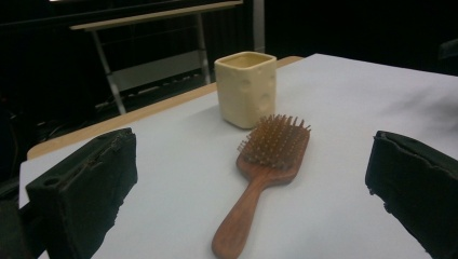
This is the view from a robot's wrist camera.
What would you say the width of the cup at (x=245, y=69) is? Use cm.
9.8
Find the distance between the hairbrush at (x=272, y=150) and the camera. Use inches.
12.2
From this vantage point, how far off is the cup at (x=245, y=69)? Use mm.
351
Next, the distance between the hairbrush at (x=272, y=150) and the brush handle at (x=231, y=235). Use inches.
5.0
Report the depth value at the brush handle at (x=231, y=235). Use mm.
224
